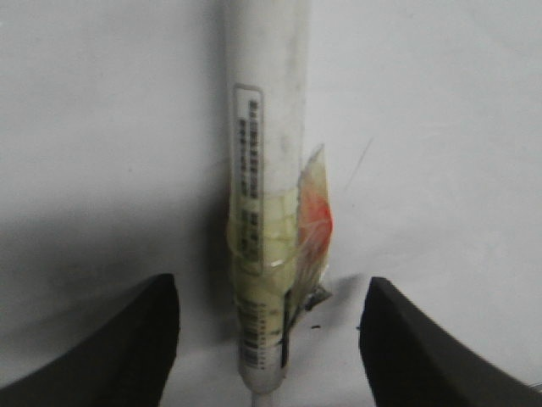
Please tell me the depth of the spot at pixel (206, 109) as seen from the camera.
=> 9.7 centimeters.
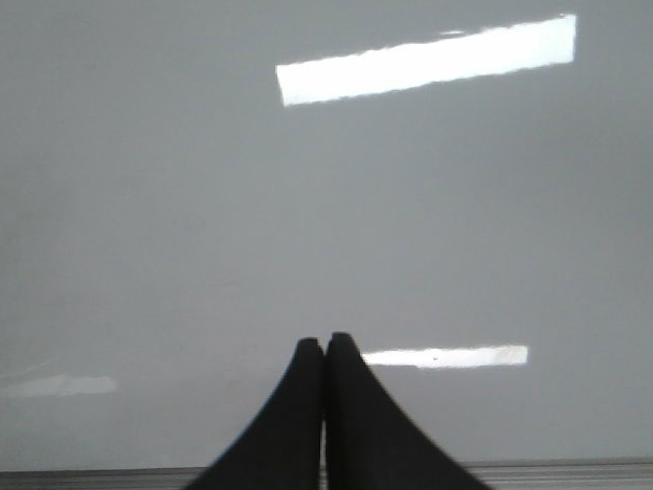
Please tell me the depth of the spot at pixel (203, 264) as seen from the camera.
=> 26.7 centimeters.
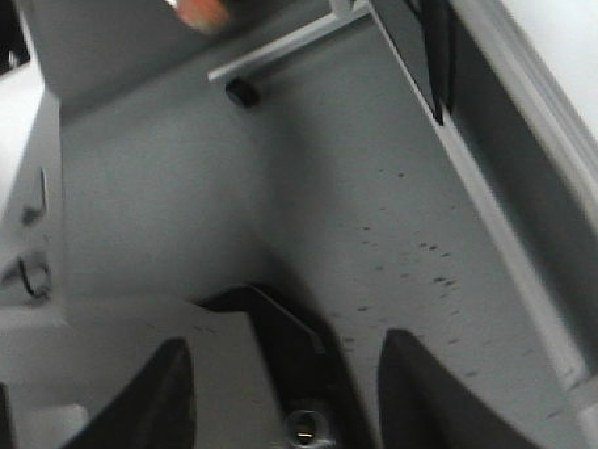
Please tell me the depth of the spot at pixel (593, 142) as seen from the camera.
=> 24.7 centimeters.
